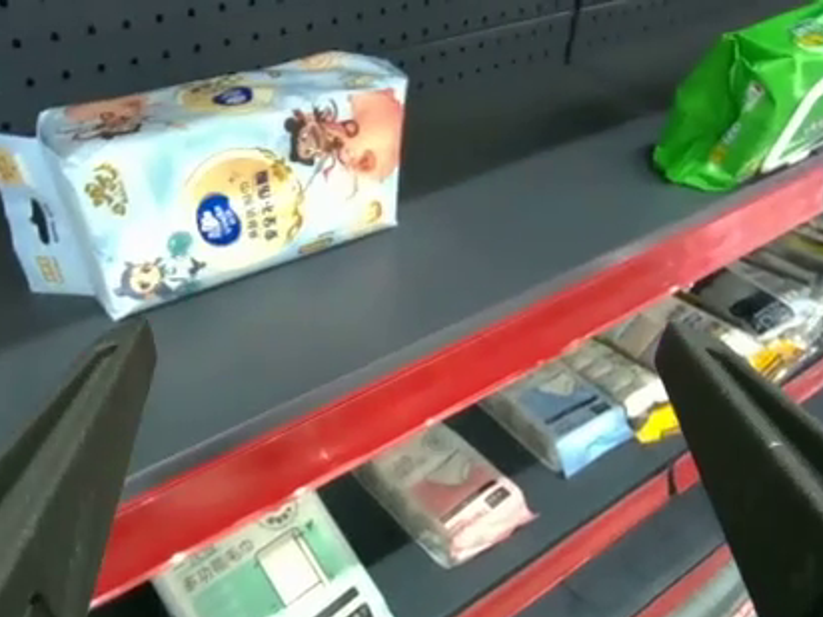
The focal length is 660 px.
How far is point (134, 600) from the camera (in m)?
0.723
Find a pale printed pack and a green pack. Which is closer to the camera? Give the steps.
Pale printed pack: pixel (212, 180), depth ≈ 38.4 cm
Green pack: pixel (772, 90), depth ≈ 45.0 cm
Compare the depths: 38.4 < 45.0
Answer: pale printed pack
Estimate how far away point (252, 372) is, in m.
0.371
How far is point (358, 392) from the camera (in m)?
0.364
